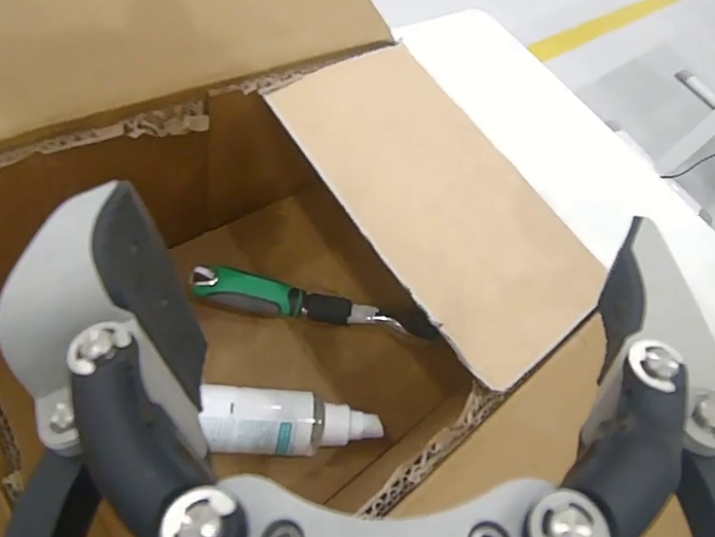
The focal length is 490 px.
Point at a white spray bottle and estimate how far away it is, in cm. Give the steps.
Position in the image: (275, 424)
Edge pixels: (289, 455), (294, 391)
Span in pixels = √((294 − 289)² + (455 − 391)²) = 64 px
Real span ≈ 3.9 cm
Depth = focal length × real span / span in pixels = 490 × 3.9 / 64 = 29.9 cm
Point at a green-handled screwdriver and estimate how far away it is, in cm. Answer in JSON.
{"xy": [259, 295], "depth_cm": 36.7}
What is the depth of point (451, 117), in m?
0.34
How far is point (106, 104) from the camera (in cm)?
25.3
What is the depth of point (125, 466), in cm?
6.3
